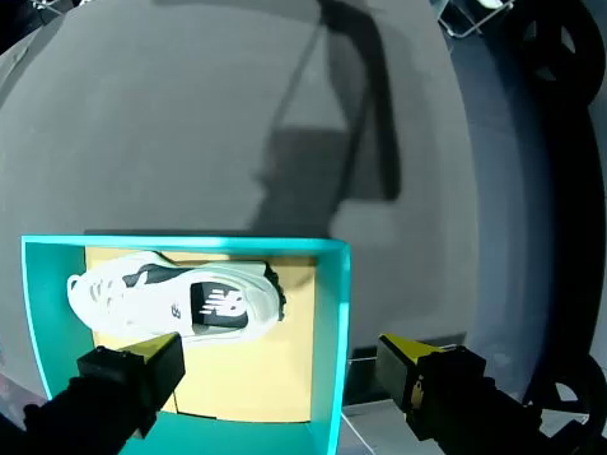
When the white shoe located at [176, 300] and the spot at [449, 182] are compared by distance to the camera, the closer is the white shoe located at [176, 300].
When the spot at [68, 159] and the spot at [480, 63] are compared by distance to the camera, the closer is the spot at [68, 159].
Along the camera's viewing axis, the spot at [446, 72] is 405 millimetres out.
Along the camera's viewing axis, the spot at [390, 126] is 383 millimetres out.
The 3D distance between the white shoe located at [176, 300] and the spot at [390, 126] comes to 375 millimetres.
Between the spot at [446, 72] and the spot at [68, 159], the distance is 711 millimetres.
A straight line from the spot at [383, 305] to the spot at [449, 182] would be 224 millimetres long.
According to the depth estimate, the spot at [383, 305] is 369 millimetres from the camera.
